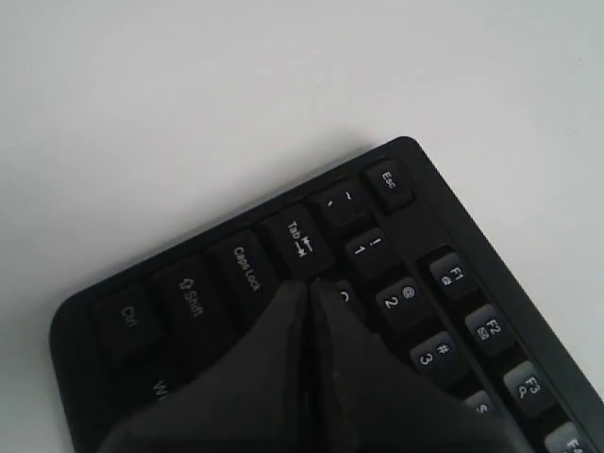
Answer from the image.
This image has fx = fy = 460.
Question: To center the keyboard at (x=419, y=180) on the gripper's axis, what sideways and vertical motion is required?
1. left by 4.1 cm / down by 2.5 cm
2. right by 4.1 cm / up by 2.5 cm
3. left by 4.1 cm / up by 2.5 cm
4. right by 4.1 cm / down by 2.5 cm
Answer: 2

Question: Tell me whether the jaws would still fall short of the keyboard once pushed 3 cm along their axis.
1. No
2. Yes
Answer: 2

